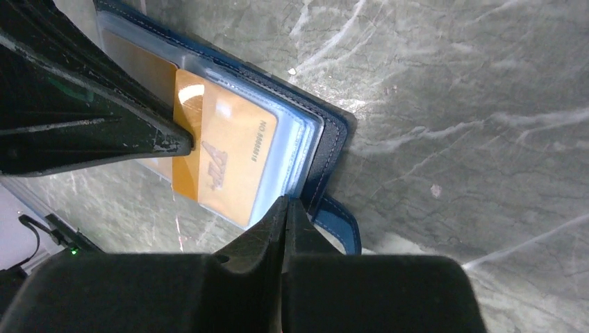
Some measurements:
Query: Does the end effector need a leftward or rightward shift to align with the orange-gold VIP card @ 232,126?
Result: Should be left.
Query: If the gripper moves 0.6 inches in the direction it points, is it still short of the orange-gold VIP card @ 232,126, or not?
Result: Yes
